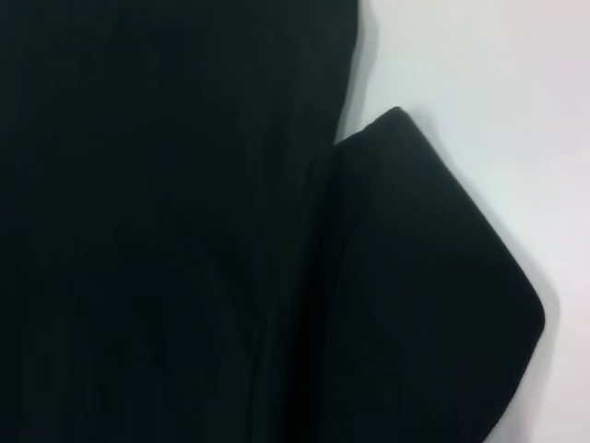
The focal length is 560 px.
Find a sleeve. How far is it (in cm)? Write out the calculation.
Pixel: (433, 295)
Edge pixels: (311, 269), (544, 312)
Span in the image = sqrt((544 - 311)^2 + (312 - 269)^2) = 237 px
Actual span ≈ 9.0 cm
Depth = focal length * actual span / span in the image = 560 * 9.0 / 237 = 21.3 cm
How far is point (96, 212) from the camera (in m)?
0.291
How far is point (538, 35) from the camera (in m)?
0.244
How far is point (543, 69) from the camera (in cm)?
23.7
